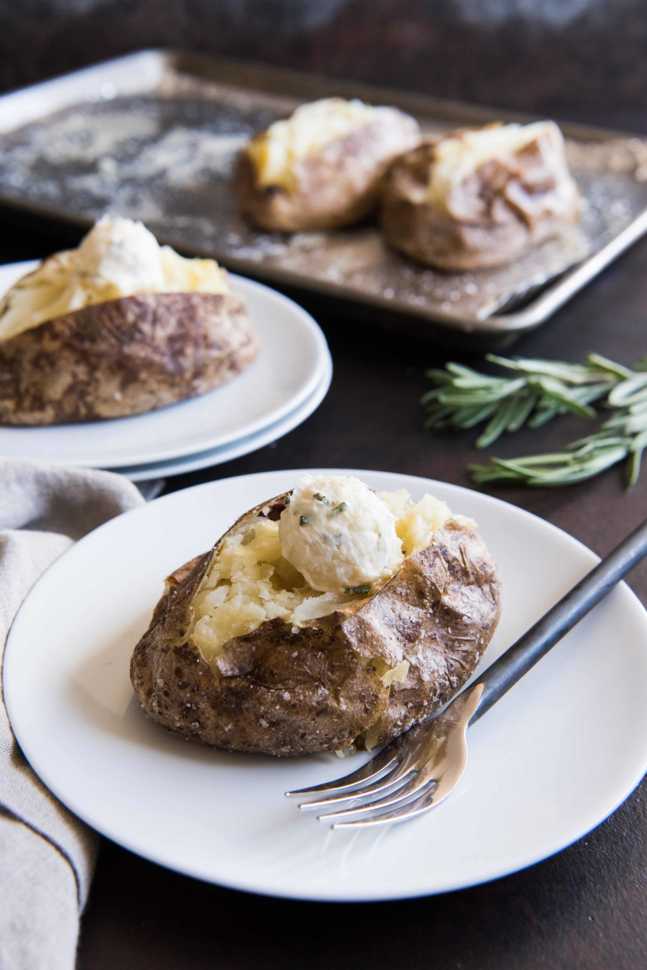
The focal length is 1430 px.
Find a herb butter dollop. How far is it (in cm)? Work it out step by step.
Position in the image: (339, 534)
Edge pixels: (292, 492), (387, 578)
Size in the image = √((387 − 292)² + (578 − 492)²) = 128 px
Actual size ≈ 3.8 cm
Distance = focal length × actual size / size in the image = 1430 × 3.8 / 128 = 42.5 cm
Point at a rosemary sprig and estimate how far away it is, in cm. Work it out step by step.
Position in the image: (518, 393)
Edge pixels: (425, 406), (635, 376)
Size in the image = √((635 − 425)² + (406 − 376)²) = 212 px
Actual size ≈ 10.0 cm
Distance = focal length × actual size / size in the image = 1430 × 10.0 / 212 = 67.5 cm
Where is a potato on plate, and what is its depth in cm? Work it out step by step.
Position in the image: (320, 621)
Edge pixels: (137, 691), (491, 560)
Size in the image = √((491 − 137)² + (691 − 560)²) = 377 px
Actual size ≈ 11.5 cm
Distance = focal length × actual size / size in the image = 1430 × 11.5 / 377 = 43.6 cm
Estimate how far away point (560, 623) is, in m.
0.461
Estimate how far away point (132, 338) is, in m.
0.639
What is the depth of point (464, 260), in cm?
84.1
